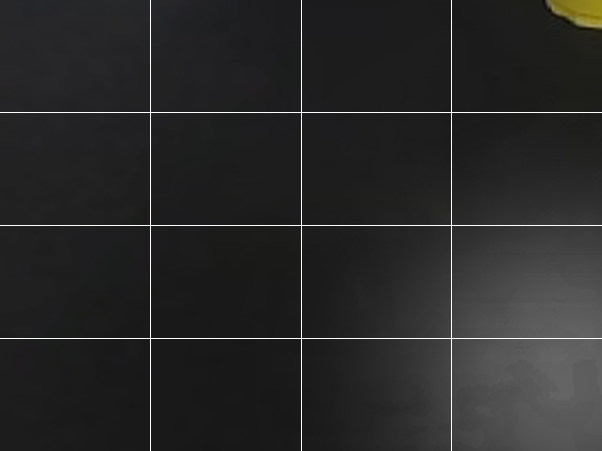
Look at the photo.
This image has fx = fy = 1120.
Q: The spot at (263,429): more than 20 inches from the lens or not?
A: nope
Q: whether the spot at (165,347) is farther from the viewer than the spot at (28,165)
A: nope
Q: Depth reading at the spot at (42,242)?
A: about 15.7 inches
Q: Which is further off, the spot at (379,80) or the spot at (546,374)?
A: the spot at (379,80)
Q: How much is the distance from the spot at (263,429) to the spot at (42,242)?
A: about 4.6 inches
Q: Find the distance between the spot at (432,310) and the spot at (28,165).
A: about 6.6 inches
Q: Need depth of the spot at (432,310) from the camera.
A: about 14.4 inches
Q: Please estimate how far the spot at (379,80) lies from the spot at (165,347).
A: about 6.1 inches
